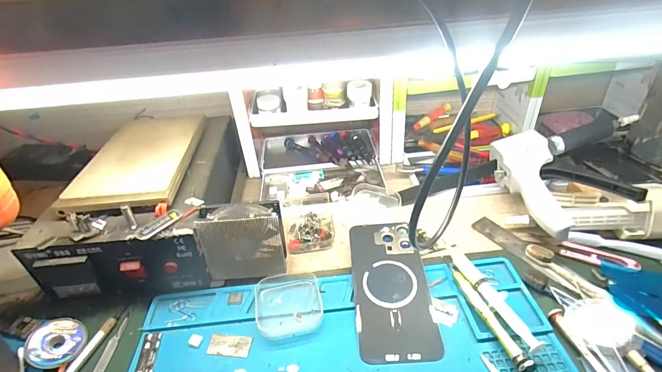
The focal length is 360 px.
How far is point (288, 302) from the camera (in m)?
0.349
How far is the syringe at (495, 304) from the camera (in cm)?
35.1
